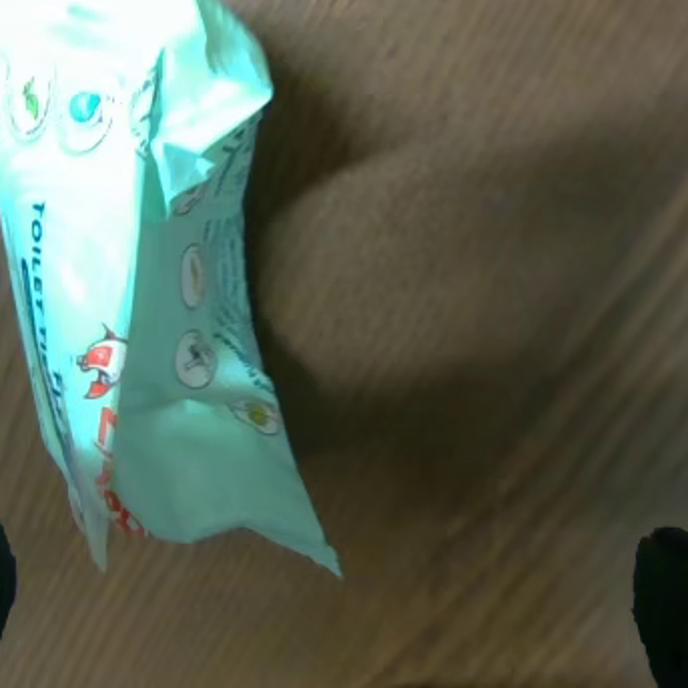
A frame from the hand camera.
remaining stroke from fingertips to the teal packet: 34 mm.
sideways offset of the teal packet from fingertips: Left: 29 mm.
